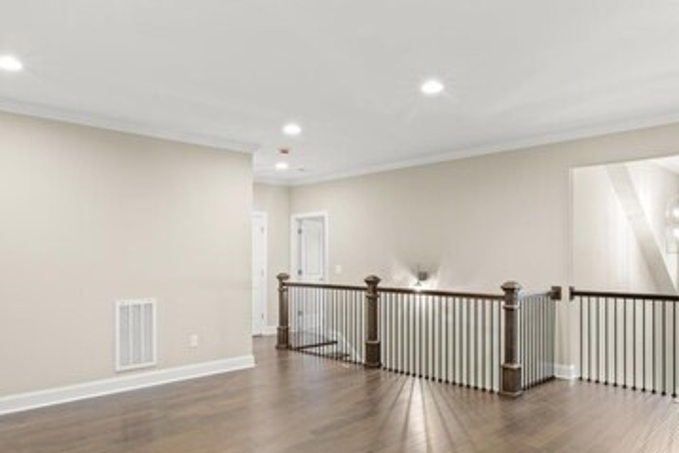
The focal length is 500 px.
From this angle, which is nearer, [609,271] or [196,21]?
[196,21]

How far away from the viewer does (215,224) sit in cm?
587

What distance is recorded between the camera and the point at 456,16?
2974 mm

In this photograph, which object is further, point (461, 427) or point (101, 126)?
point (101, 126)

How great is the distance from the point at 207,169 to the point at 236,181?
40 cm

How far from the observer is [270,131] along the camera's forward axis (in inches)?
221

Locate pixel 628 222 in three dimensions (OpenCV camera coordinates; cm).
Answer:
(430, -3, 752)

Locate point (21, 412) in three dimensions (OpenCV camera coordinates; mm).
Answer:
(-2795, 1644, 4262)

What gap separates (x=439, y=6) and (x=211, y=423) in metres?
3.44

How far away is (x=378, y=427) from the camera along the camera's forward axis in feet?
12.8

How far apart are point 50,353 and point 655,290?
8981 millimetres

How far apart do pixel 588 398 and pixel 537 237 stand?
192 centimetres

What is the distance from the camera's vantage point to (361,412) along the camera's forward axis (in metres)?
4.28

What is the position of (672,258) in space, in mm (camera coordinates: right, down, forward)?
(5660, 579, 8573)

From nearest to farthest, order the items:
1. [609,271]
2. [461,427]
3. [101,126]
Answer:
[461,427], [101,126], [609,271]

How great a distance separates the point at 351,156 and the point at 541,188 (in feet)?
8.36

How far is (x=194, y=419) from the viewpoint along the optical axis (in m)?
4.09

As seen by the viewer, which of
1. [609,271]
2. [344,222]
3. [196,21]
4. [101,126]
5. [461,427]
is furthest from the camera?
[344,222]

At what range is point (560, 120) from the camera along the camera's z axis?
5.23 meters

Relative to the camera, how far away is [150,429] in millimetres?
3866

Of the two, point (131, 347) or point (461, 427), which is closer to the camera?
point (461, 427)

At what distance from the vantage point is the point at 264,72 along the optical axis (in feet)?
12.7

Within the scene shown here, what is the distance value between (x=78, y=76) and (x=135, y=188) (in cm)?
152
